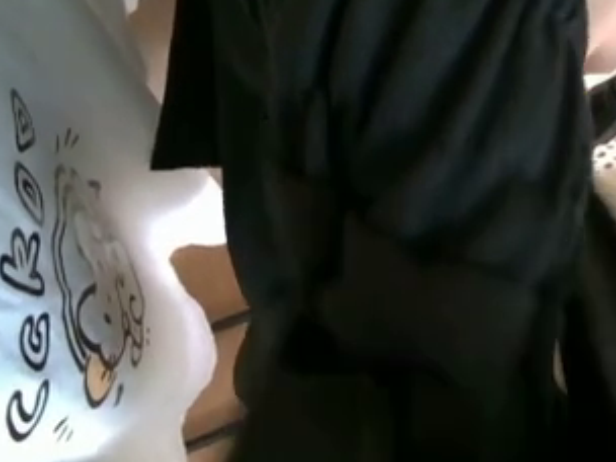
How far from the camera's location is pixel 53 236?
37.4cm

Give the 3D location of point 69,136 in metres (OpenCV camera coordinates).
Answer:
(-0.131, -0.054, 0.399)

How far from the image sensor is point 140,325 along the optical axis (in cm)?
53.6

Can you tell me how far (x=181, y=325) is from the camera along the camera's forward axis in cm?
67.5

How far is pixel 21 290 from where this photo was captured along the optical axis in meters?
0.338

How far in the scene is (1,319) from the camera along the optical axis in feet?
1.048

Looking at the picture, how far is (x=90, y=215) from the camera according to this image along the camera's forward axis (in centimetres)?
43.2

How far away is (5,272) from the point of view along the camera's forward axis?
32.2 centimetres

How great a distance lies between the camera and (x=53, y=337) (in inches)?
14.75

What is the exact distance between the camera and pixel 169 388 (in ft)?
2.022

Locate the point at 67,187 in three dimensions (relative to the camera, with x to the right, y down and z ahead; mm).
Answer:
(-131, -25, 395)
